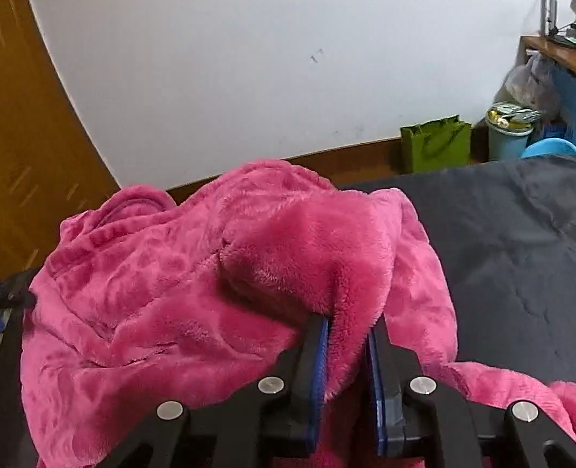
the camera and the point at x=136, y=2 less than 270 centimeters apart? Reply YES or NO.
YES

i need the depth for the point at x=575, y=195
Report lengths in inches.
roughly 11.0 inches

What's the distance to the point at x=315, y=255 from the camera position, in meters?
roughly 0.110 meters

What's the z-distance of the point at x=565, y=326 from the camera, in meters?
roughly 0.200 meters

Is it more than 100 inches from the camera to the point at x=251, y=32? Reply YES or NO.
NO

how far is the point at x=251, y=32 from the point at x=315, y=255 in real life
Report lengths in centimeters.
roughly 138.9 centimeters

